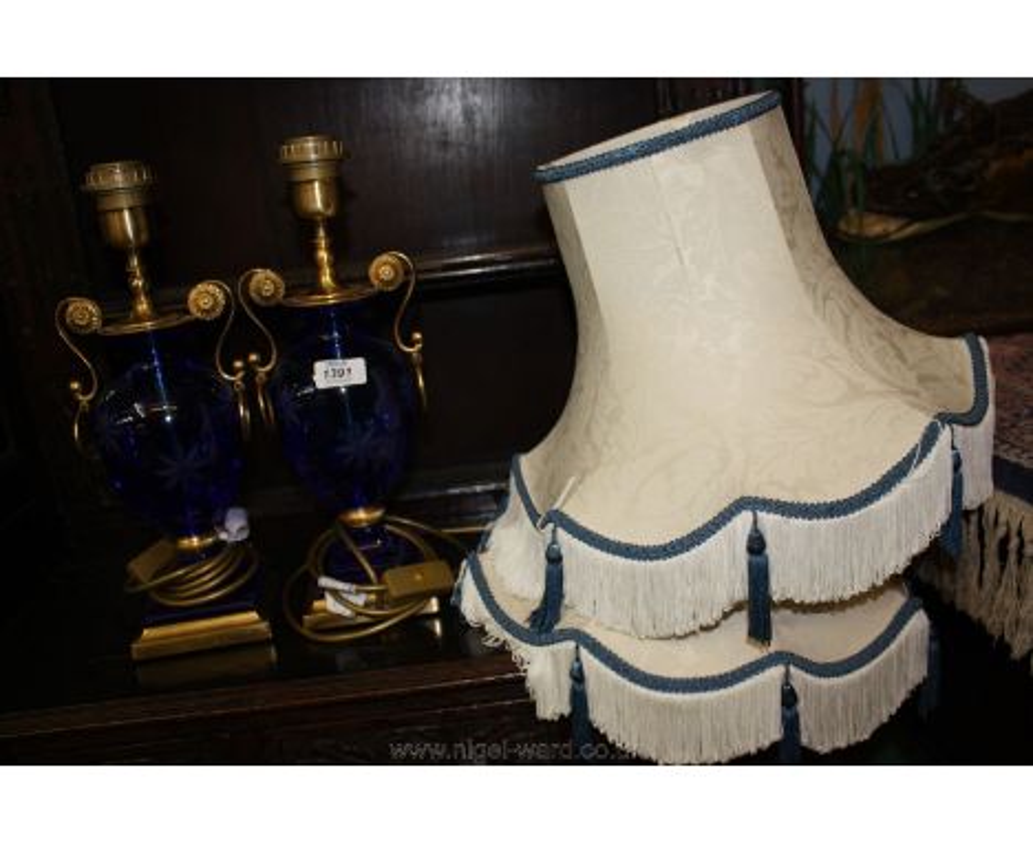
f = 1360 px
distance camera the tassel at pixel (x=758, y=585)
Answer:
~37.0 in
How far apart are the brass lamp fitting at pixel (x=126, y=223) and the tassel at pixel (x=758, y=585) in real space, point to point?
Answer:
~23.6 in
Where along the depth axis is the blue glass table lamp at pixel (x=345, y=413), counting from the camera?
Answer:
~46.5 in
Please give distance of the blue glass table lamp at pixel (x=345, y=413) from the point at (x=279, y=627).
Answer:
~8.2 in
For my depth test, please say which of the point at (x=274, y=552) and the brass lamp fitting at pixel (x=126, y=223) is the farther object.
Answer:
the point at (x=274, y=552)
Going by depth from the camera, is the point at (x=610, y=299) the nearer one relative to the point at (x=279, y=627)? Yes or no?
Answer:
yes
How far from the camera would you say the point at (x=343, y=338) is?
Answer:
~46.7 in
